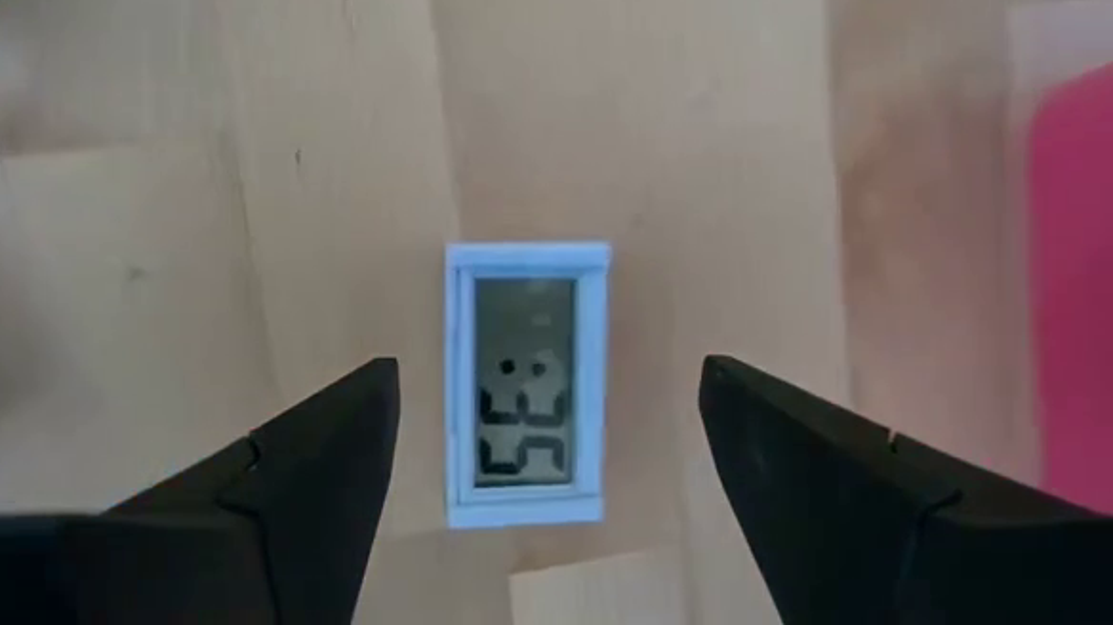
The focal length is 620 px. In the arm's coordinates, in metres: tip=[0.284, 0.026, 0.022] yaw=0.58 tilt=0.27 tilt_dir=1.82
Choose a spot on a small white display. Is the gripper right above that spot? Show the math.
Small white display: pixel (528, 383)
Spot straight below the gripper: (538, 354)
Gap right in the picture ~ -0.002 m
Gap up in the picture ~ -0.007 m
Picture right, in the arm's axes = (cos(yaw), sin(yaw)) = (cos(0.58), sin(0.58)) = (0.836, 0.548)
Picture up, in the arm's axes = (-sin(yaw), cos(yaw)) = (-0.548, 0.836)
Move = gap right * picture right + gap up * picture up = -0.002 * (0.836, 0.548) + (-0.007) * (-0.548, 0.836) = (0.002, -0.007) m
New position = tip + move = (0.284, 0.026) + (0.002, -0.007) = (0.286, 0.019) m
Distance to move = sqrt(0.002**2 + (-0.007)**2) = 0.007 m
Lined up (within 0.02 m)? 0.007 < 0.02, so yes
